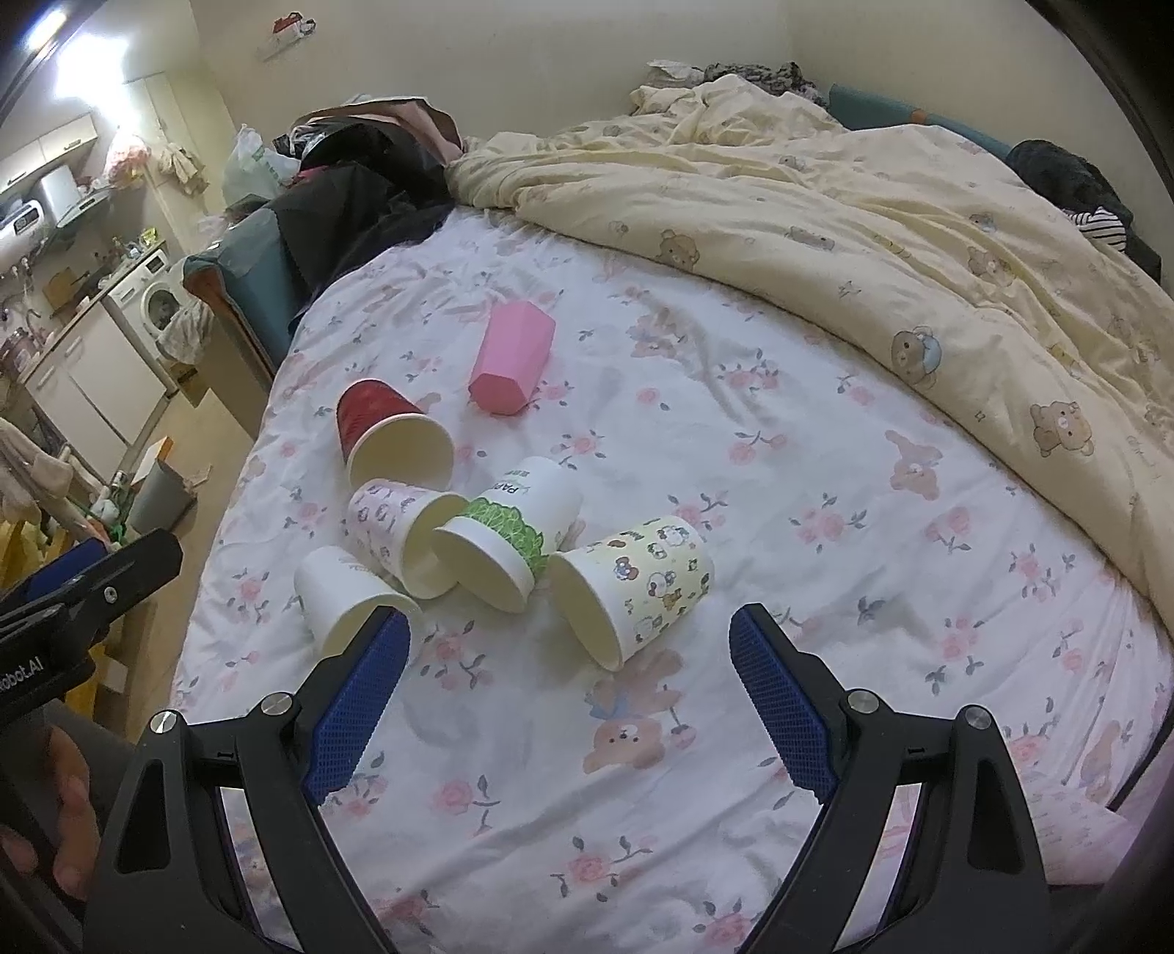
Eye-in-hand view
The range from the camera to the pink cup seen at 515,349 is 37.1 centimetres.
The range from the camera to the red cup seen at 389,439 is 29.3 centimetres.
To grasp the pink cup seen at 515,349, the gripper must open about 5.7 centimetres.
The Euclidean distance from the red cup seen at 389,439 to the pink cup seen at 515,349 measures 13.9 centimetres.
